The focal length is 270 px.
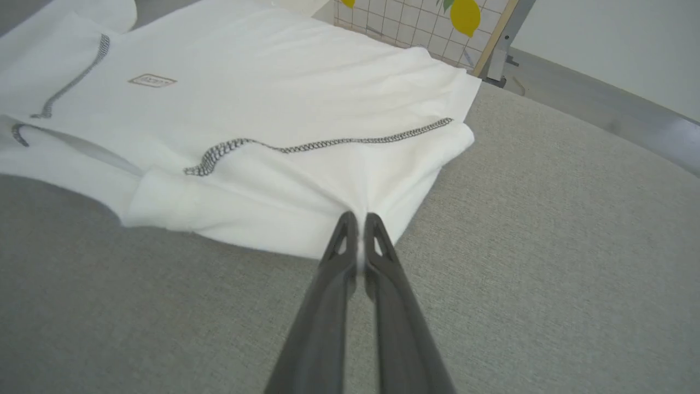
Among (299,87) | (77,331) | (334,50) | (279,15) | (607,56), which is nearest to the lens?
(77,331)

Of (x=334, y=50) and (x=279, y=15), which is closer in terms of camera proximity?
(x=334, y=50)

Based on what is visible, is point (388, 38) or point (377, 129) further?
point (388, 38)

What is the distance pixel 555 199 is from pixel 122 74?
40.9cm

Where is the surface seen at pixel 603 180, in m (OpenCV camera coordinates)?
(0.243, -0.014, 0.249)

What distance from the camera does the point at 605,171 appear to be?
256 mm

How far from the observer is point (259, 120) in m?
0.22

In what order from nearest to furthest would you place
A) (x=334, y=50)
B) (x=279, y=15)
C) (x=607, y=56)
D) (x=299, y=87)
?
(x=299, y=87) < (x=334, y=50) < (x=279, y=15) < (x=607, y=56)

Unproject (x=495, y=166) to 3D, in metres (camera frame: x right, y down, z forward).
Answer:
(0.132, -0.026, 0.242)

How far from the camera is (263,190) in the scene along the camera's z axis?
0.15 metres

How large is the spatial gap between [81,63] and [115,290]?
23.0 centimetres

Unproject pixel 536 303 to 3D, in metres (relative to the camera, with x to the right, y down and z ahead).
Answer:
(0.131, 0.077, 0.186)

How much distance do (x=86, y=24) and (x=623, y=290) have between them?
0.56m

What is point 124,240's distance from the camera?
190mm

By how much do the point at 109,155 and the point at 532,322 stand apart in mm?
312

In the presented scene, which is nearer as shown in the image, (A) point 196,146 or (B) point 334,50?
(A) point 196,146

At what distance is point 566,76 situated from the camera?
0.85 m

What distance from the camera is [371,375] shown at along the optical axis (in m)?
0.16

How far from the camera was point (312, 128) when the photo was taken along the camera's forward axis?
216 millimetres

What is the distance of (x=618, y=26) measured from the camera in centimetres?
68.3

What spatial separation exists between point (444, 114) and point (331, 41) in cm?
15.5

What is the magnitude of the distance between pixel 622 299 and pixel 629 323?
0.02m

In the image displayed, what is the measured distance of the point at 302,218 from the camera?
0.484 feet
